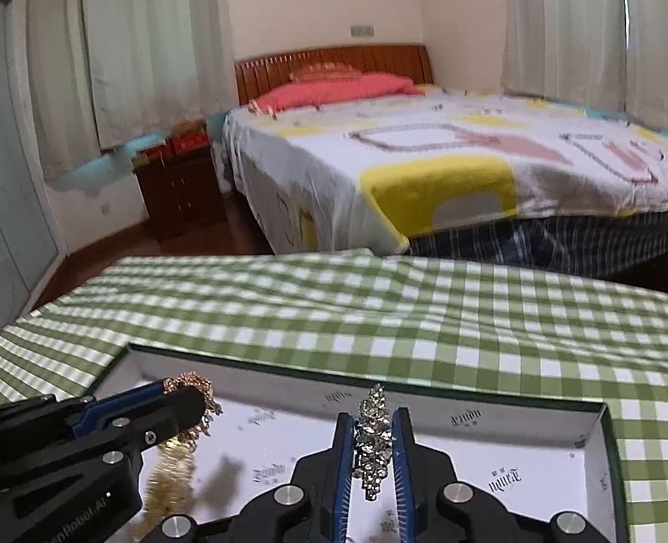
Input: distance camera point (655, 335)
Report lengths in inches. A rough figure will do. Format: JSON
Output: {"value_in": 9}
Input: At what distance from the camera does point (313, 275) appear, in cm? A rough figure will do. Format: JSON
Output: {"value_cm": 37}
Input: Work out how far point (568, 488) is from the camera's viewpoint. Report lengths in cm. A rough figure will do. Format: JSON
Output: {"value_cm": 13}
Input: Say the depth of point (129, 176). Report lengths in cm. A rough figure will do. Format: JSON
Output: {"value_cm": 206}
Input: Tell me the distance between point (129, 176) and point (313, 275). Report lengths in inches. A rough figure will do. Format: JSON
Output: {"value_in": 88}
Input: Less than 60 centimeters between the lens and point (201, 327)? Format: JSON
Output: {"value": true}
